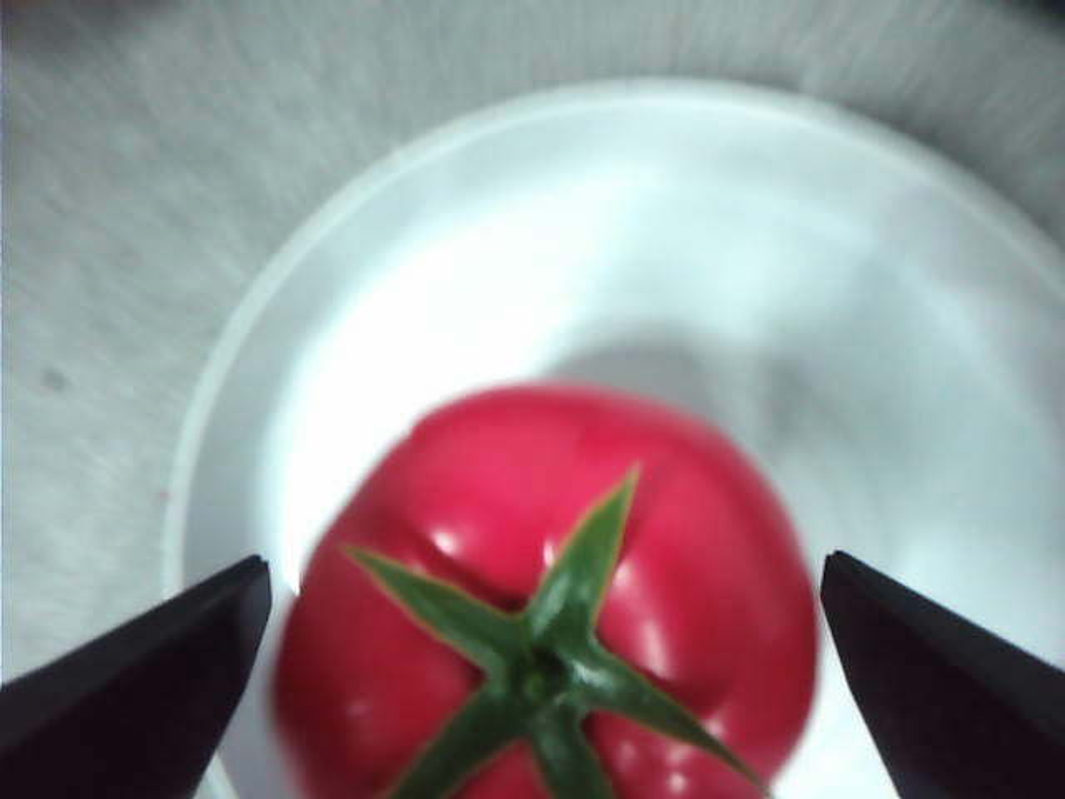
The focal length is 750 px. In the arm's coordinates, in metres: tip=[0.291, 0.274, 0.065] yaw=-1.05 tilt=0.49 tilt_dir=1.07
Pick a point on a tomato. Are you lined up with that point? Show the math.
Tomato: pixel (544, 561)
Spot straight below the gripper: (551, 577)
Error right in the image ≈ 0.005 m
Error up in the image ≈ 0.006 m
Image right, in the arm's axes = (cos(yaw), sin(yaw)) = (cos(-1.05), sin(-1.05)) = (0.498, -0.867)
Image up, in the arm's axes = (-sin(yaw), cos(yaw)) = (0.867, 0.498)
Move = error right × image right + error up × image up = 0.005 × (0.498, -0.867) + 0.006 × (0.867, 0.498) = (0.008, -0.001) m
Target = tip + move = (0.291, 0.274) + (0.008, -0.001) = (0.299, 0.273) m
Length of the move = √(0.008² + (-0.001)²) = 0.008 m
Lined up (within 0.02 m)? 0.008 < 0.02, so yes
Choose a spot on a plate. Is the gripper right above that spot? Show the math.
Plate: pixel (501, 267)
Spot straight below the gripper: (551, 577)
Error right in the image ≈ -0.020 m
Error up in the image ≈ 0.058 m
Image right, in the arm's axes = (cos(yaw), sin(yaw)) = (cos(-1.05), sin(-1.05)) = (0.498, -0.867)
Image up, in the arm's axes = (-sin(yaw), cos(yaw)) = (0.867, 0.498)
Move = error right × image right + error up × image up = -0.020 × (0.498, -0.867) + 0.058 × (0.867, 0.498) = (0.040, 0.046) m
Target = tip + move = (0.291, 0.274) + (0.040, 0.046) = (0.331, 0.320) m
Length of the move = √(0.040² + 0.046²) = 0.061 m
Lined up (within 0.02 m)? 0.061 ≥ 0.02, so no
